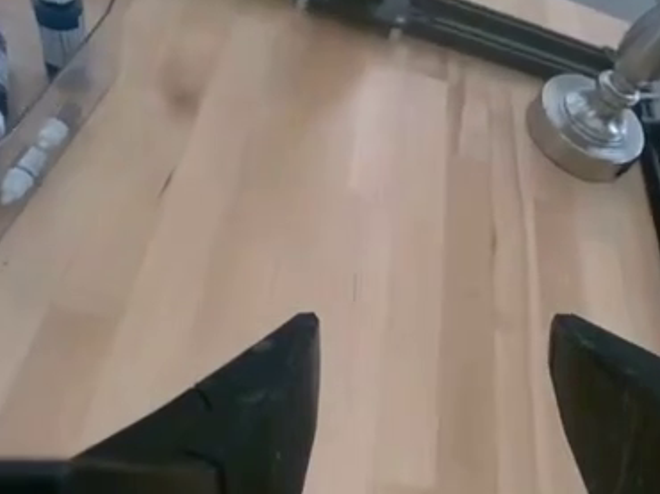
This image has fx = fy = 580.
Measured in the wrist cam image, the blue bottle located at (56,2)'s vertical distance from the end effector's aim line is 0.076 m up.
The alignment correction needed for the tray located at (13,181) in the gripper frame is 0.262 m to the left and 0.042 m down.
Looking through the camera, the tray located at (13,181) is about 0.405 m away.
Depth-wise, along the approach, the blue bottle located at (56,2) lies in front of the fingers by 0.355 m.
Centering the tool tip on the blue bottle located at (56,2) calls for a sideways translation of 0.238 m to the left.
